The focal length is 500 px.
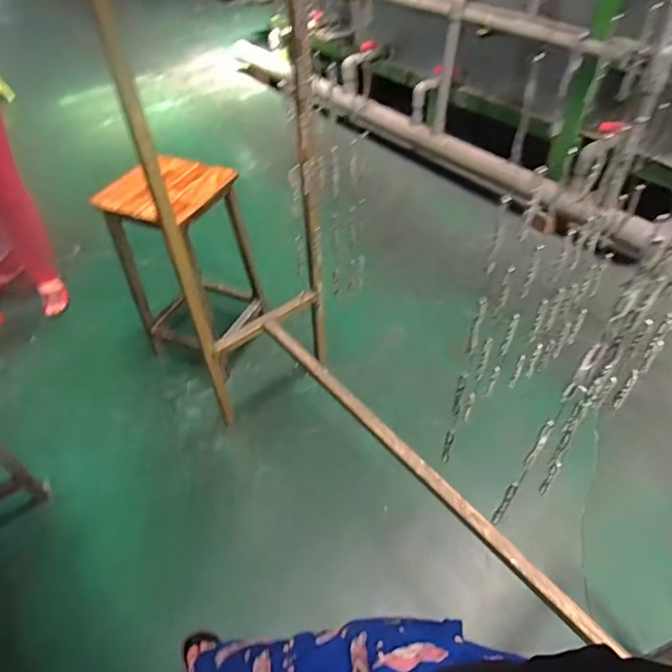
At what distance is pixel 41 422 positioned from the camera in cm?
155.2

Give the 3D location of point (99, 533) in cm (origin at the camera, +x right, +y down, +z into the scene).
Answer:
(-58.6, 48.9, 123.3)

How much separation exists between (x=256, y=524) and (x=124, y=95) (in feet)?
3.470

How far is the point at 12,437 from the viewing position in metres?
1.506

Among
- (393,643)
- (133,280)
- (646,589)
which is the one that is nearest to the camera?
(393,643)

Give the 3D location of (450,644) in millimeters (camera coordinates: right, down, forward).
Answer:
(114, 305, 492)

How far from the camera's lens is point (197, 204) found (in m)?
1.312

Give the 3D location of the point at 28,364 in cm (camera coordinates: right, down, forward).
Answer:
(-107.6, 9.8, 173.8)

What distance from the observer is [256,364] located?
172.6cm

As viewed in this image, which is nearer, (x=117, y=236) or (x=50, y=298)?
(x=117, y=236)

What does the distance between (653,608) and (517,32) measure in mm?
2056

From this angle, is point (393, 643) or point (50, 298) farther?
point (50, 298)

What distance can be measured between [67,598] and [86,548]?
0.110 metres

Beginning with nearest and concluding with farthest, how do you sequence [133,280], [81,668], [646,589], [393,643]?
[393,643] < [81,668] < [646,589] < [133,280]

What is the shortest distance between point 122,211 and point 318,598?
3.694ft

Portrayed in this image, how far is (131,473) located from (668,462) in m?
1.507

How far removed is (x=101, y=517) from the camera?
125.0 cm

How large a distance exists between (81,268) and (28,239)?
241 millimetres

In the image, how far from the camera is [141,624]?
1.177 m

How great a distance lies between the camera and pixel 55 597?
3.663 ft

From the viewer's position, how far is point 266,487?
4.539ft

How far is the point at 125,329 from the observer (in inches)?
70.95
